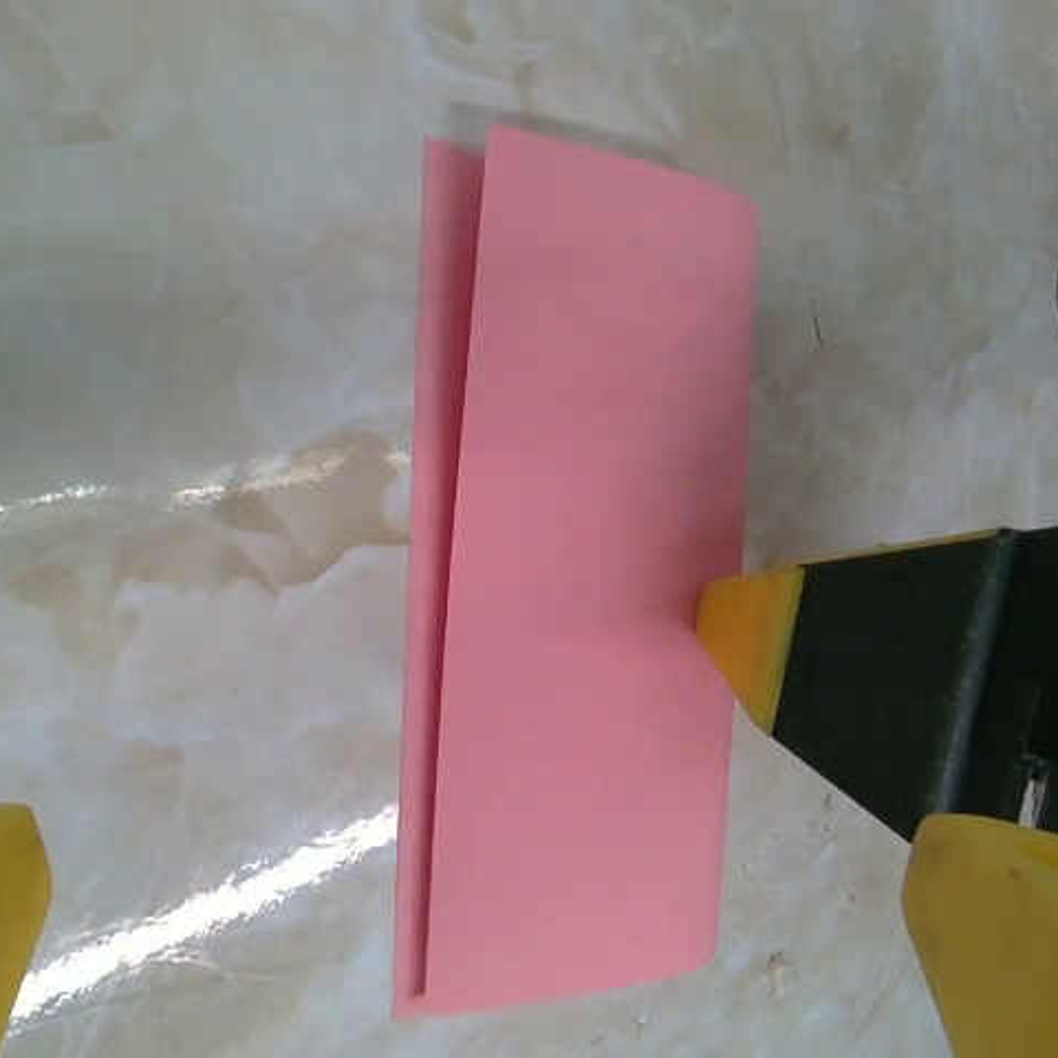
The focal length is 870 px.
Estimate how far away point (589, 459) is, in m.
0.214
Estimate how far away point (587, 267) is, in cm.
21.2
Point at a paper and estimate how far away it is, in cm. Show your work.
Pixel: (565, 743)
Edge pixels: (559, 994), (592, 149)
Size in pixels = √((592 − 559)² + (994 − 149)²) = 846 px
Physical size ≈ 20.9 cm
Depth = focal length × physical size ÷ size in pixels = 870 × 20.9 ÷ 846 = 21.5 cm
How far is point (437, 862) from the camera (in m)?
0.191
